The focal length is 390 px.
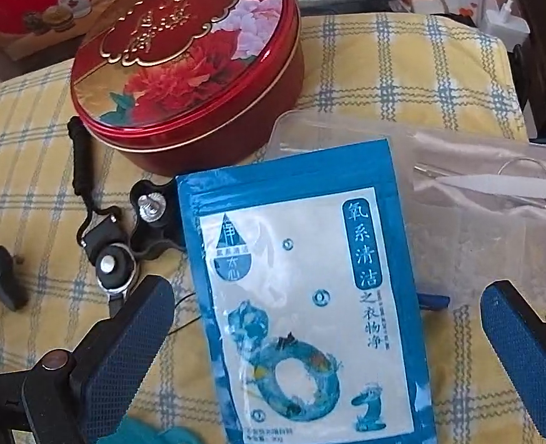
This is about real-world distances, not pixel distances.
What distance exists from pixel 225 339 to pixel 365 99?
12.3cm

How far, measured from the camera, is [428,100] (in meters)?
0.164

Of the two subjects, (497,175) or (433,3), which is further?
(433,3)

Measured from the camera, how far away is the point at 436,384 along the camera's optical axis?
12.6 centimetres

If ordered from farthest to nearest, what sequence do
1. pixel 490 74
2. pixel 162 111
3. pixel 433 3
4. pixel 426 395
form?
pixel 433 3 > pixel 490 74 > pixel 162 111 > pixel 426 395

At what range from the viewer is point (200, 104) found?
0.136 meters

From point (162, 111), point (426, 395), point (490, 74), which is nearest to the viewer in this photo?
point (426, 395)

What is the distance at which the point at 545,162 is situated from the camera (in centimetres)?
12.2

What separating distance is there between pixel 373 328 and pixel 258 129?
0.094m

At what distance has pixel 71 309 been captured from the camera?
0.568 ft

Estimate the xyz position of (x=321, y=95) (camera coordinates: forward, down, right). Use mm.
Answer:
(177, -61, 23)

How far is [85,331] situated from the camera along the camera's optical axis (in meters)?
0.167

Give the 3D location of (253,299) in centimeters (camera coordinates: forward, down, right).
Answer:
(13.3, 2.7, -0.7)

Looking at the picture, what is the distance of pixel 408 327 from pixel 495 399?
0.169 feet

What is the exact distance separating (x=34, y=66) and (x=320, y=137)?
25.94 inches

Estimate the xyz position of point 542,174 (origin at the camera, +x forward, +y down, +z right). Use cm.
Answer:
(12.2, -1.6, 10.4)

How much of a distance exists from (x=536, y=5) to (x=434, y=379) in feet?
1.308

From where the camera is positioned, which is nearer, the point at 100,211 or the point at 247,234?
the point at 247,234

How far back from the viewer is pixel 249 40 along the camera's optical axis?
0.453 feet

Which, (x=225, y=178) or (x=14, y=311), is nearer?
(x=225, y=178)

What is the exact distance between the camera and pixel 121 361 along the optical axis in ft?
0.268

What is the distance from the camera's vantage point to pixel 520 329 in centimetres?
7.6

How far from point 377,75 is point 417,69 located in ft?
0.070
